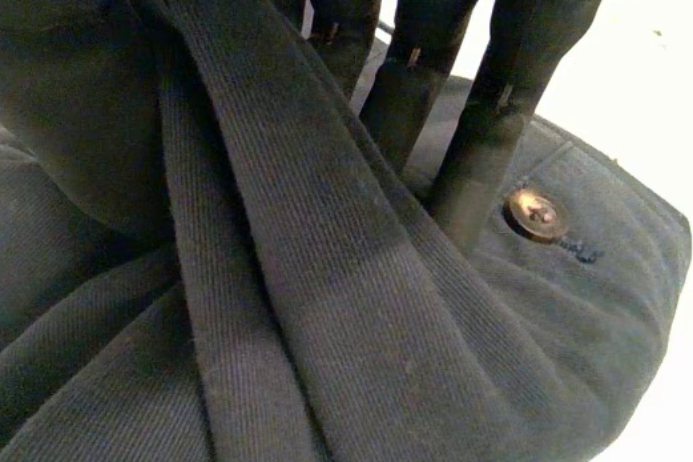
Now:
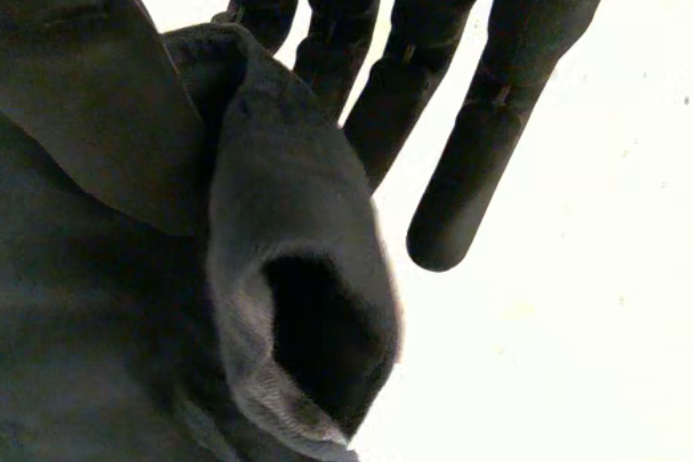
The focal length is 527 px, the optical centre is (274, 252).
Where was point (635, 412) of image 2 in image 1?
out of view
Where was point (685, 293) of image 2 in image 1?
out of view
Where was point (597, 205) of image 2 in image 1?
out of view
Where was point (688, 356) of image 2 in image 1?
out of view
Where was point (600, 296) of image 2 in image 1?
out of view
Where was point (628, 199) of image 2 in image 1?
out of view
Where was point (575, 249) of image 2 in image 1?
out of view
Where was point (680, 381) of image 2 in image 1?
out of view
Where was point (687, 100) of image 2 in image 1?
out of view
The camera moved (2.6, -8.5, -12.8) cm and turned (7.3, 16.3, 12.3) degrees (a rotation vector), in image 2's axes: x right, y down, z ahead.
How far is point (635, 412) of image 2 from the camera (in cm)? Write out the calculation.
Match in image 1: out of view, so can't triangulate
Depth by eye: about 60.7 cm
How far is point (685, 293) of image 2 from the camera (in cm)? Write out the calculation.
Match in image 1: out of view, so can't triangulate
Depth by eye: about 57.3 cm
